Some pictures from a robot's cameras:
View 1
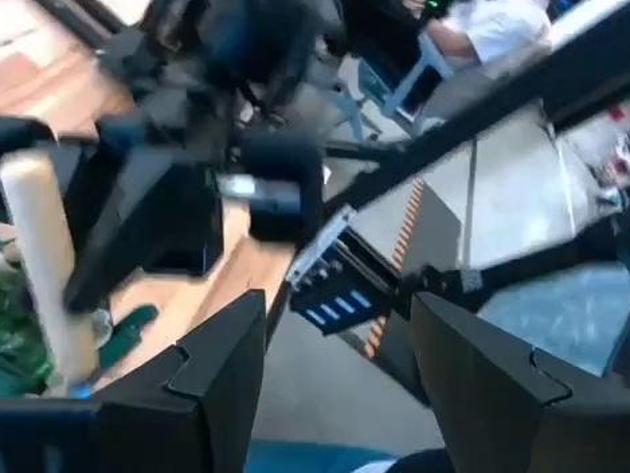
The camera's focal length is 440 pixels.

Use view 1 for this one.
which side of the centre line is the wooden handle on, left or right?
Left

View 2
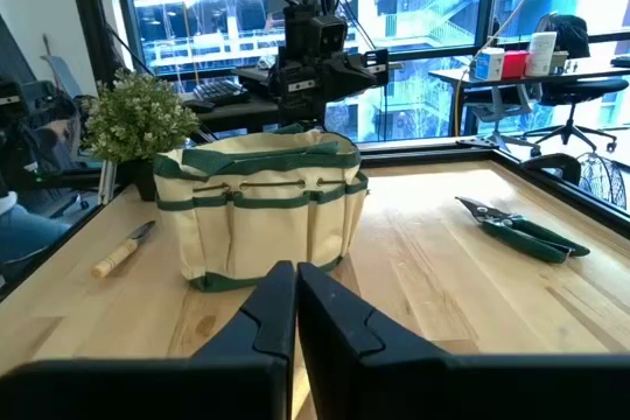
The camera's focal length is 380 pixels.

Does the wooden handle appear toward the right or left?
Left

